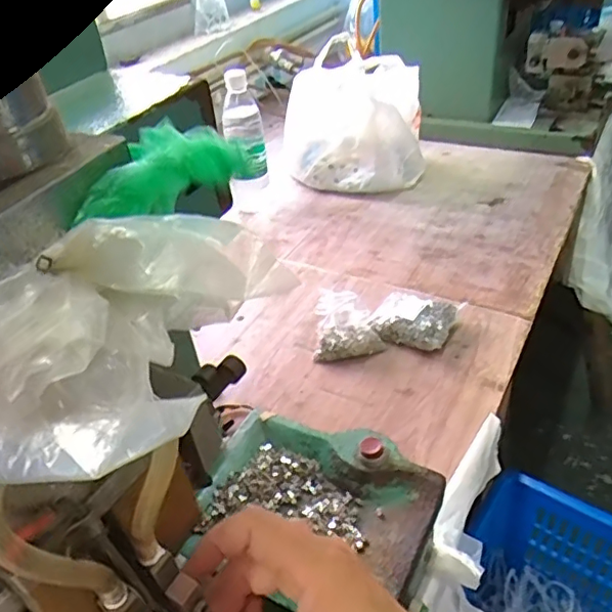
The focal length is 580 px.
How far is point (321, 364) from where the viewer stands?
2.245ft

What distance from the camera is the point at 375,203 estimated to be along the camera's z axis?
97.1 cm

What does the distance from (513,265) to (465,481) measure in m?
0.376

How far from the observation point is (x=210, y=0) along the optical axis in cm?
126.1

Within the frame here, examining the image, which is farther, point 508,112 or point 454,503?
point 508,112

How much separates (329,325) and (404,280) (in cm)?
16.4

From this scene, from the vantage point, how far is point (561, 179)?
978 mm

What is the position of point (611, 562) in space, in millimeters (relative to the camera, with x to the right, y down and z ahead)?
(481, 404, 907)

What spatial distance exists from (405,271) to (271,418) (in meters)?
0.358

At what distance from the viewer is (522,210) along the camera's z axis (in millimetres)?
913

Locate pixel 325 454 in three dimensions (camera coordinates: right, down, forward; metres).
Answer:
(0.017, 0.130, 0.502)

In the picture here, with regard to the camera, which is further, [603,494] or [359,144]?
[603,494]

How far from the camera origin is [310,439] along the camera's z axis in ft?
1.683

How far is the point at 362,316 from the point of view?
69.4 cm

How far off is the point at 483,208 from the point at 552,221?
0.114m

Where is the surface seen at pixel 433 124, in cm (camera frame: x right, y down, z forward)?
(27.3, -38.9, 123.3)

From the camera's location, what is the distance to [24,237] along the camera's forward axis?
14.7cm

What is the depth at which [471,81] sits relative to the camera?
3.414ft

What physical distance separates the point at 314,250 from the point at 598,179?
0.528m

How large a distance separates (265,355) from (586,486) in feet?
3.501

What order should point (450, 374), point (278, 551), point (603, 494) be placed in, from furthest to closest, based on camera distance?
point (603, 494) > point (450, 374) > point (278, 551)

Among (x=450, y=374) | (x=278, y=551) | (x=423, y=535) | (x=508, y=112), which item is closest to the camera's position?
(x=278, y=551)

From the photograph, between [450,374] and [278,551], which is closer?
[278,551]
